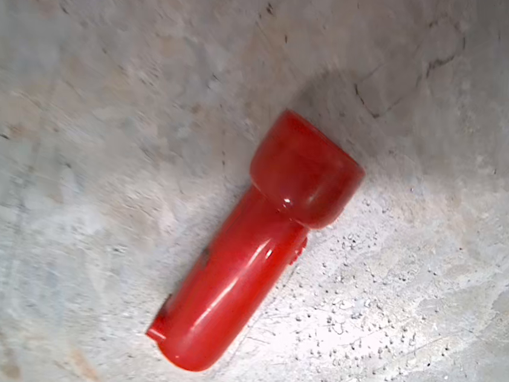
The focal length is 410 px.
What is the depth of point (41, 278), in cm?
21.6
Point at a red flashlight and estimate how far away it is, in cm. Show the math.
Location: (305, 175)
Edge pixels: (176, 365), (327, 137)
Apparent span = √((327 - 176)² + (365 - 137)²) = 273 px
True span ≈ 11.6 cm
Distance = focal length · true span / apparent span = 410 · 11.6 / 273 = 17.4 cm
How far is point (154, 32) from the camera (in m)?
0.20
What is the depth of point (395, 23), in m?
0.19
